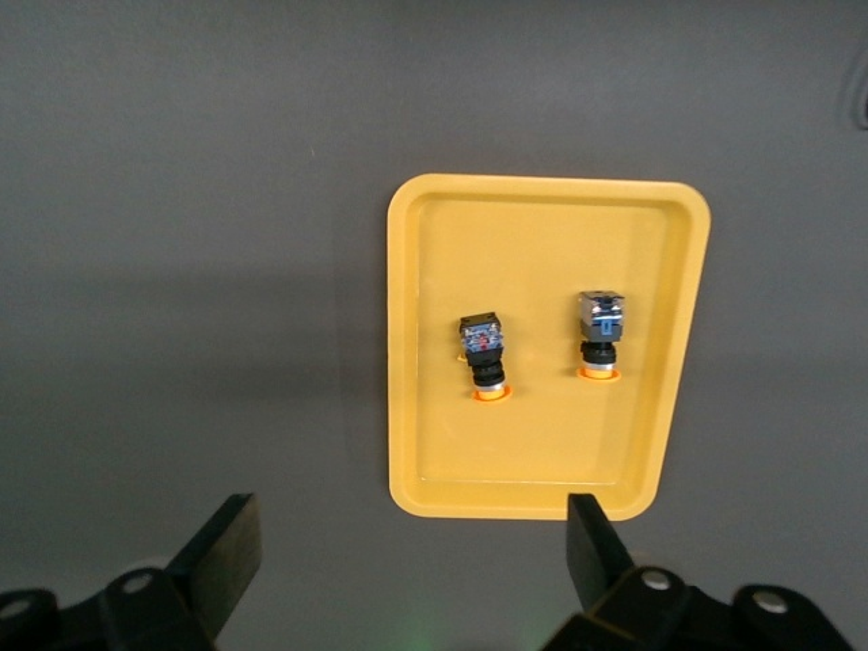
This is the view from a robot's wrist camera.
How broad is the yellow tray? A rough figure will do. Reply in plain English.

That'd be about 26 cm.

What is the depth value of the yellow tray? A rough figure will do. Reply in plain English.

It's about 46 cm away.

